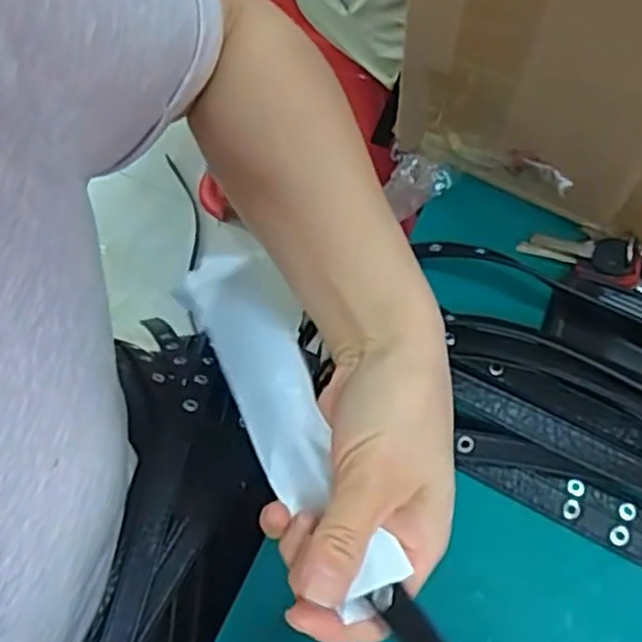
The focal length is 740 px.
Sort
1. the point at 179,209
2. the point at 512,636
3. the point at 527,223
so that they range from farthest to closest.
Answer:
1. the point at 179,209
2. the point at 527,223
3. the point at 512,636

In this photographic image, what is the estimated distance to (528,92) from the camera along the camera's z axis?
0.442 meters

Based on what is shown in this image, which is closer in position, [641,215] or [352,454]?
[352,454]

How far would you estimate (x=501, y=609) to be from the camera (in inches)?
16.65

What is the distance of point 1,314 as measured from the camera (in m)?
0.270

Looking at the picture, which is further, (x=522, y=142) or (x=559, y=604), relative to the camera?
(x=522, y=142)

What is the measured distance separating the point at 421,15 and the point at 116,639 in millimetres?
403

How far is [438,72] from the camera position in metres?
0.465

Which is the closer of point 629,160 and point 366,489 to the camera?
point 366,489

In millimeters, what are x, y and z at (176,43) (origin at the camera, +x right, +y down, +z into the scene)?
(-65, -125, 330)

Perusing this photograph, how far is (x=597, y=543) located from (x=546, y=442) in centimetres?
6.6

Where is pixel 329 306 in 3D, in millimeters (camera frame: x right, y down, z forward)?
(4, -6, 341)

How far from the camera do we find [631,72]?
388mm

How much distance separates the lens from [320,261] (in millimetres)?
343

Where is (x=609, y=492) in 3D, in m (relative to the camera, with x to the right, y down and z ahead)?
(0.174, 0.104, 0.446)

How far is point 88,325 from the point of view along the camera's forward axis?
0.321 metres

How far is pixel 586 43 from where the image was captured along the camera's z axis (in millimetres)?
388

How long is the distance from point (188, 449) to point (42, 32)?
0.974 feet

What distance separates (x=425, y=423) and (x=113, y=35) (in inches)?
7.76

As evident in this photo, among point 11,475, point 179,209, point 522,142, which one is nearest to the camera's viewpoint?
point 11,475

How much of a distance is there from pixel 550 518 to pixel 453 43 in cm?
28.8

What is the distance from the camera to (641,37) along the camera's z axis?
1.194 feet
